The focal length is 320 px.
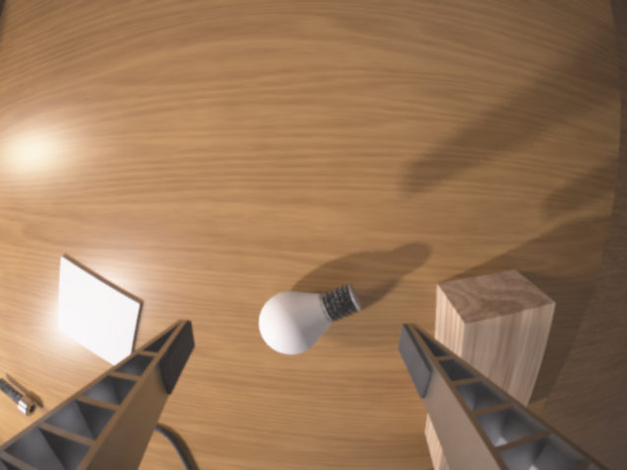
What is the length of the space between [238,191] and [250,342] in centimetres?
9.5

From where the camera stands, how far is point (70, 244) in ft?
0.59

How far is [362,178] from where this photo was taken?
0.530 ft

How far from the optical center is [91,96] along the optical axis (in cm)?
15.2

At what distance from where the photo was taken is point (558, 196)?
15.8 cm

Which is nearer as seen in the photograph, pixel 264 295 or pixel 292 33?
pixel 292 33

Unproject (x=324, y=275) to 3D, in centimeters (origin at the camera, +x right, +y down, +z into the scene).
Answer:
(0.6, 2.3, 17.8)

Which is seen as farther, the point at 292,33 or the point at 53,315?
the point at 53,315

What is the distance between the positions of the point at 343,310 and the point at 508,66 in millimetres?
163

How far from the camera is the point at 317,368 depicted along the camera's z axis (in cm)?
19.7

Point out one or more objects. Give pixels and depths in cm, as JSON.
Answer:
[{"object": "block", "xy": [493, 333], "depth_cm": 13.5}, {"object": "tile", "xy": [96, 312], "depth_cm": 19.2}, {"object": "bolt", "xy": [18, 397], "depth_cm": 22.9}, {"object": "bulb", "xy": [305, 317], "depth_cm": 15.4}]

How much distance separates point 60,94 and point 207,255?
151mm

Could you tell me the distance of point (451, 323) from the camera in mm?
153

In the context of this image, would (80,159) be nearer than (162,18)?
No

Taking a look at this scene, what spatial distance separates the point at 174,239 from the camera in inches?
6.91

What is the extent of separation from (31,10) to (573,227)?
41.4 centimetres

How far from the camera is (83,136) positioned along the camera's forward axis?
0.522 ft

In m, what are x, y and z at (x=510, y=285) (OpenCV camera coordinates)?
(0.111, 0.028, 0.156)
